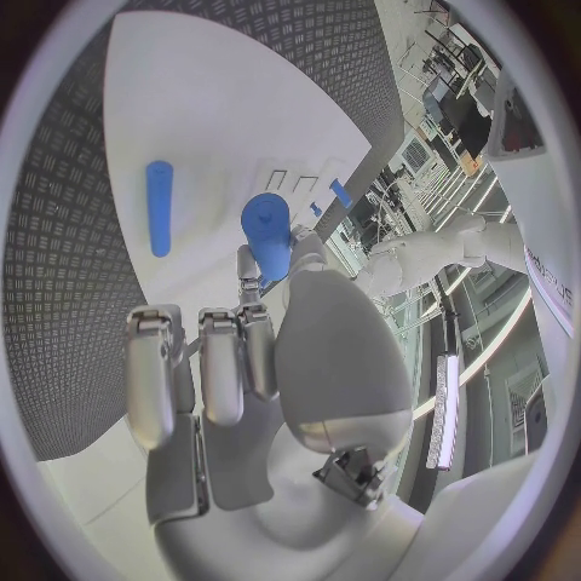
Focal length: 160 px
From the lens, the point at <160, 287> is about 5.3 in away.
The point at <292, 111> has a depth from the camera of 3.9 in.
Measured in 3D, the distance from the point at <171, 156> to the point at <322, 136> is 6.0 in.
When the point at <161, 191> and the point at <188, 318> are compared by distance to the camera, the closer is the point at <161, 191>.
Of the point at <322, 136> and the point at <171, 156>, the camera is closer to the point at <171, 156>.
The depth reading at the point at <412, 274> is 12.2 in.
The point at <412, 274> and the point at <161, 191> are 17.2 in apart.
